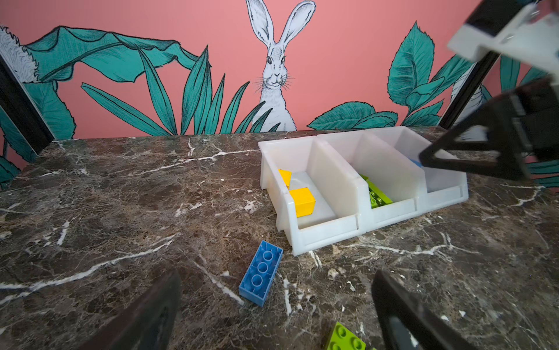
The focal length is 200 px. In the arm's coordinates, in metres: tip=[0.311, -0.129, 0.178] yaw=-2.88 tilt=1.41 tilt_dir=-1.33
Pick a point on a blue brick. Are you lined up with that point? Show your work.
Blue brick: pixel (257, 281)
Where the gripper would land if lowered straight down: below the picture
Offset right in the picture ≈ -0.002 m
Offset up in the picture ≈ 0.072 m
Picture right, in the arm's axes = (cos(yaw), sin(yaw)) = (cos(-2.88), sin(-2.88)) = (-0.966, -0.259)
Picture up, in the arm's axes = (-sin(yaw), cos(yaw)) = (0.259, -0.966)
Move = offset right * picture right + offset up * picture up = -0.002 * (-0.966, -0.259) + 0.072 * (0.259, -0.966) = (0.021, -0.069) m
Goal = tip + move = (0.311, -0.129) + (0.021, -0.069) = (0.332, -0.198) m
Distance to move = sqrt(0.021^2 + (-0.069)^2) = 0.072 m
Lined up (within 0.02 m)? 0.072 >= 0.02, so no
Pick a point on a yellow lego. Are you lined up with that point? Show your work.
Yellow lego: pixel (301, 194)
Where the gripper would land if lowered straight down: below the picture
Offset right in the picture ≈ 0.064 m
Offset up in the picture ≈ 0.194 m
Picture right, in the arm's axes = (cos(yaw), sin(yaw)) = (cos(-2.88), sin(-2.88)) = (-0.966, -0.259)
Picture up, in the arm's axes = (-sin(yaw), cos(yaw)) = (0.259, -0.966)
Move = offset right * picture right + offset up * picture up = 0.064 * (-0.966, -0.259) + 0.194 * (0.259, -0.966) = (-0.012, -0.204) m
Goal = tip + move = (0.311, -0.129) + (-0.012, -0.204) = (0.299, -0.333) m
Distance to move = sqrt((-0.012)^2 + (-0.204)^2) = 0.204 m
Lined up (within 0.02 m)? 0.204 >= 0.02, so no
